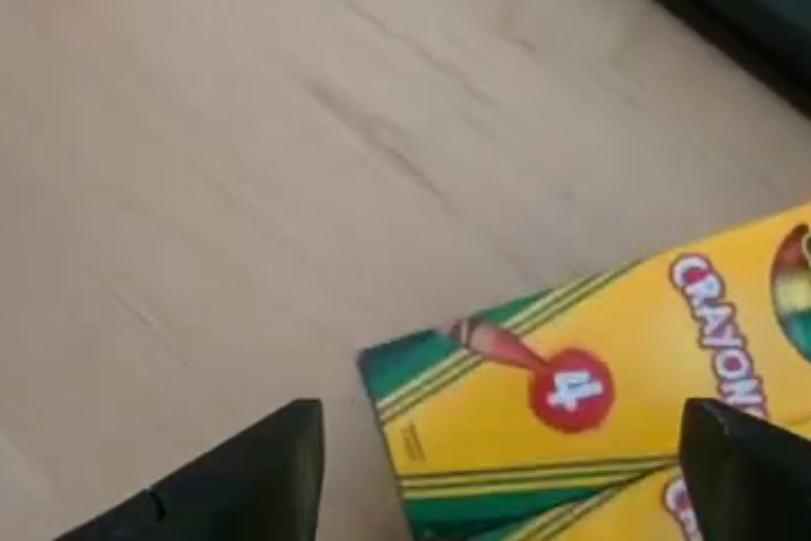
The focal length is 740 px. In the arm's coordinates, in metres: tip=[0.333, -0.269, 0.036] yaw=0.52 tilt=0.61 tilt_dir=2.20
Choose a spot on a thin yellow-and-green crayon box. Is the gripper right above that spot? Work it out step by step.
Thin yellow-and-green crayon box: at (530, 398)
Where the gripper would land: (501, 436)
Error right in the image: about 0.005 m
Error up in the image: about 0.006 m
Image right, in the arm's axes = (cos(yaw), sin(yaw)) = (cos(0.52), sin(0.52)) = (0.868, 0.497)
Image up, in the arm's axes = (-sin(yaw), cos(yaw)) = (-0.497, 0.868)
Move = error right * image right + error up * image up = 0.005 * (0.868, 0.497) + 0.006 * (-0.497, 0.868) = (0.001, 0.008) m
Target = tip + move = (0.333, -0.269) + (0.001, 0.008) = (0.334, -0.261) m
Length of the move = sqrt(0.001^2 + 0.008^2) = 0.008 m
Lined up (within 0.02 m)? 0.008 < 0.02, so yes
